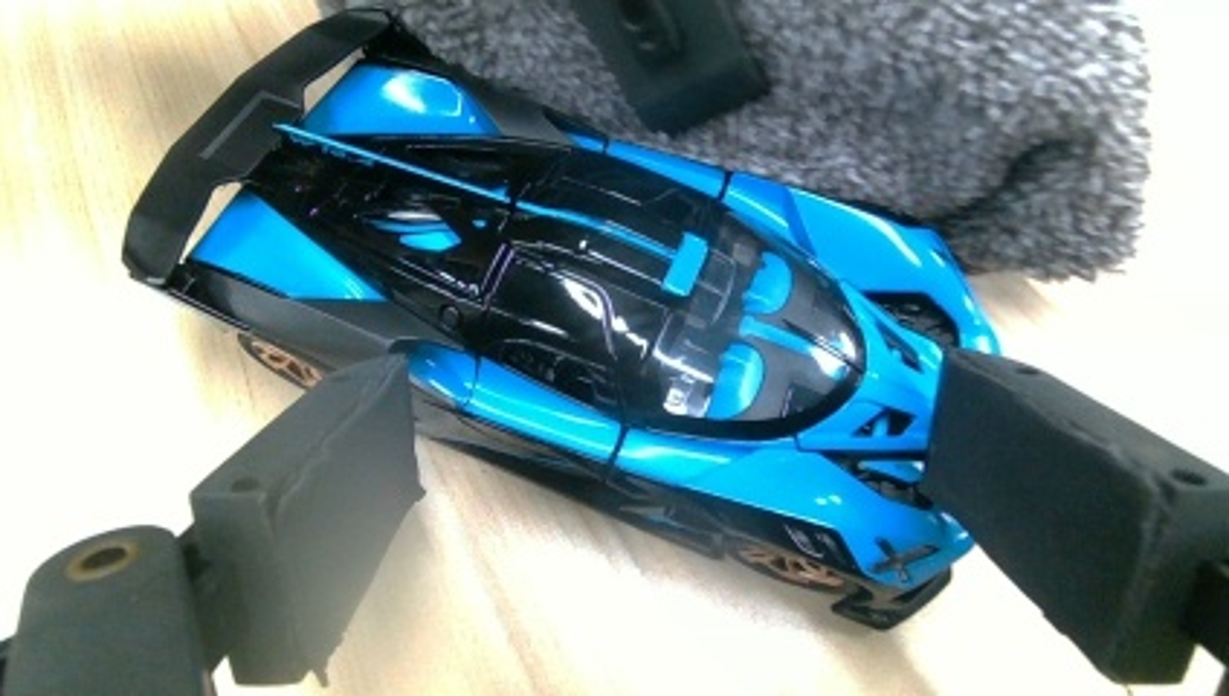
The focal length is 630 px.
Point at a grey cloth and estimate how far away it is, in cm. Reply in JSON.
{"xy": [949, 108], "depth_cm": 10.0}
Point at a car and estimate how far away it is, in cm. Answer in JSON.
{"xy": [671, 326], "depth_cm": 9.6}
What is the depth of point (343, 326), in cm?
9.8
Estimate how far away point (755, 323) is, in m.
0.100
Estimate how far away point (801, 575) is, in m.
0.100
